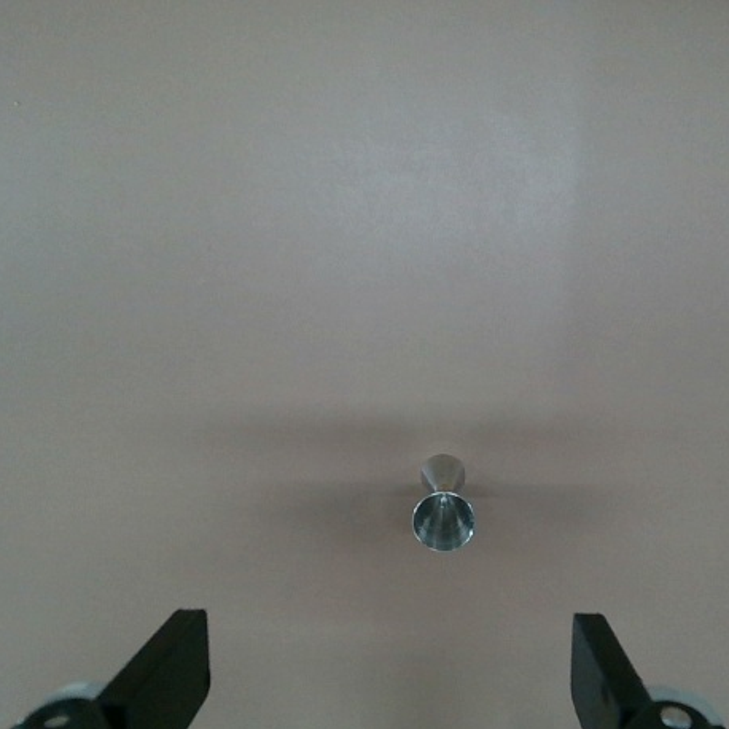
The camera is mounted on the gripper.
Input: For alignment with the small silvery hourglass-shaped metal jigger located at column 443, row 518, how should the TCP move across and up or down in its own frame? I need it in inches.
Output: right: 0.7 inches / down: 2.5 inches
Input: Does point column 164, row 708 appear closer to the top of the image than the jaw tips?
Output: no
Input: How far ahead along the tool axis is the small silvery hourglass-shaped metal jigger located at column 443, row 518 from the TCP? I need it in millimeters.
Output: 301 millimeters
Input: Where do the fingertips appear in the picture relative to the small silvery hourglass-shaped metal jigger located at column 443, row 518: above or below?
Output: below
